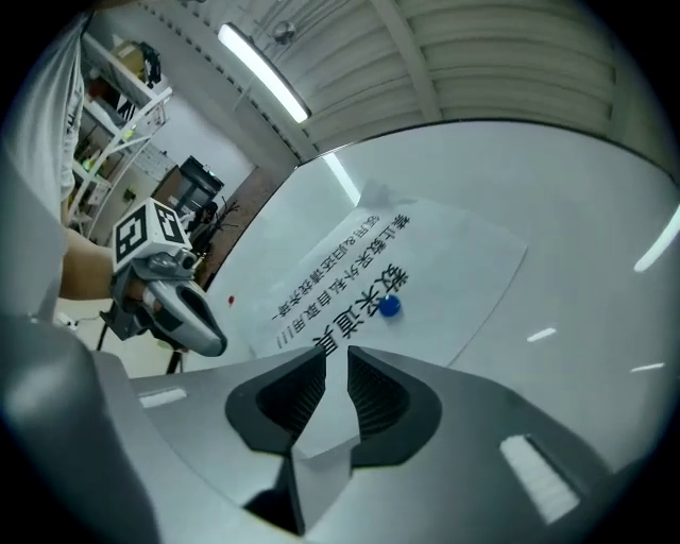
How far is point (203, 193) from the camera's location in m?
3.008

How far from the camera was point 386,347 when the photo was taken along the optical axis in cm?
12.0

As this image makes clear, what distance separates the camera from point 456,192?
5.98 inches

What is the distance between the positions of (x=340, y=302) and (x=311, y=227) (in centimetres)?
16.0

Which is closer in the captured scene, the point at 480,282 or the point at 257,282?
the point at 480,282

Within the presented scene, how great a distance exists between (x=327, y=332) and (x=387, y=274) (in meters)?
0.082

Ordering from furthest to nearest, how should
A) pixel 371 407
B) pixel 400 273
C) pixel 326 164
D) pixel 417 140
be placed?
1. pixel 326 164
2. pixel 417 140
3. pixel 400 273
4. pixel 371 407

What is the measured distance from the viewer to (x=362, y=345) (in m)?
0.130

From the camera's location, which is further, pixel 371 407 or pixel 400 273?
pixel 400 273

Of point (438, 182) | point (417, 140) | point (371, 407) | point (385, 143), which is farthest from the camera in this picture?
point (385, 143)

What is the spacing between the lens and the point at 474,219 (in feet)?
0.419

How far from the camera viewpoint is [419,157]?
21.5cm

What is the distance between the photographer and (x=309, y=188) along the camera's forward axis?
0.374 m

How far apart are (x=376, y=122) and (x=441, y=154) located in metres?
1.489

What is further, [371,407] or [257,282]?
[257,282]

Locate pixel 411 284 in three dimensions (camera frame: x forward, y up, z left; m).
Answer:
(0.135, -0.012, -0.063)

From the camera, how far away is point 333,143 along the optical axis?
1.519m

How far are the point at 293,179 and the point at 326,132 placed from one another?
147.8 centimetres

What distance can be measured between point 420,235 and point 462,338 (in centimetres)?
10.4

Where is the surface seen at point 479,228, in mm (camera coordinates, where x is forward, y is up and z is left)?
(121, 39, -130)

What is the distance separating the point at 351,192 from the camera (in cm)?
26.3

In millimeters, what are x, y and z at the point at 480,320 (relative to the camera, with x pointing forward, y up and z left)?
(92, -36, -101)
